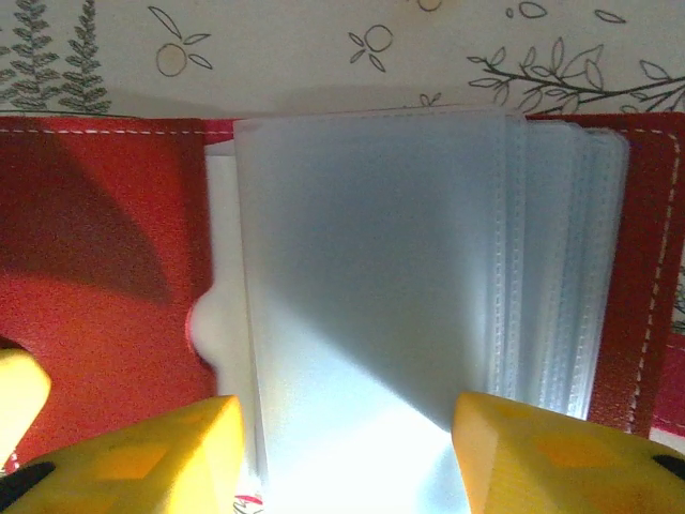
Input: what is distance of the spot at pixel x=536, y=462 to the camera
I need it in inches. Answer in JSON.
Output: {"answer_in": 2.5}
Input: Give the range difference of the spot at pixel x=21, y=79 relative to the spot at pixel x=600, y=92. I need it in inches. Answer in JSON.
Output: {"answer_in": 1.4}
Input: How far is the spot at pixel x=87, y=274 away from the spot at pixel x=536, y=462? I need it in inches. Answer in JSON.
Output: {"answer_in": 4.1}
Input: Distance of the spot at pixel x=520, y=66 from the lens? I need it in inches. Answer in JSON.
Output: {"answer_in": 3.3}
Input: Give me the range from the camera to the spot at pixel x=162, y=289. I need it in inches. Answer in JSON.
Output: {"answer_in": 4.1}
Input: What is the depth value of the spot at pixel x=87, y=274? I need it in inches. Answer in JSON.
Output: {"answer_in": 4.1}
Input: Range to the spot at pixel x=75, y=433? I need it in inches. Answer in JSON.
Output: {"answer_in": 4.5}
